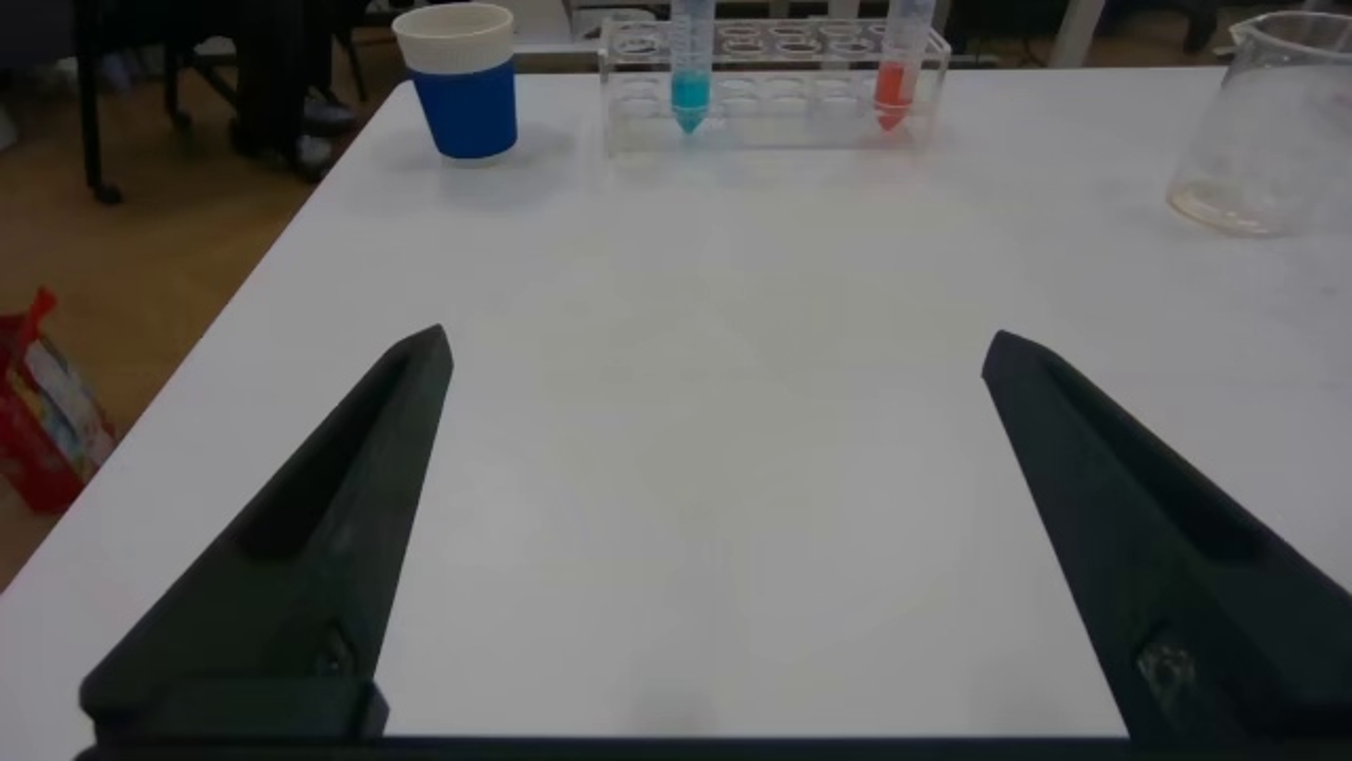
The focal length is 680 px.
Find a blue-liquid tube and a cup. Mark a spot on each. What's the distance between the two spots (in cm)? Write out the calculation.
Blue-liquid tube: at (687, 81), depth: about 46.8 cm
Cup: at (453, 39), depth: about 41.3 cm
Difference across the image: about 14.5 cm
Depth difference = 46.8 - 41.3 = 5.5 cm
Distance = sqrt(difference across the image^2 + depth difference^2) = sqrt(14.5^2 + 5.5^2) = 15.5 cm
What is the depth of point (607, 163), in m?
0.485
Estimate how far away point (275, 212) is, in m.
1.876
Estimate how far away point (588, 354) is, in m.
0.337
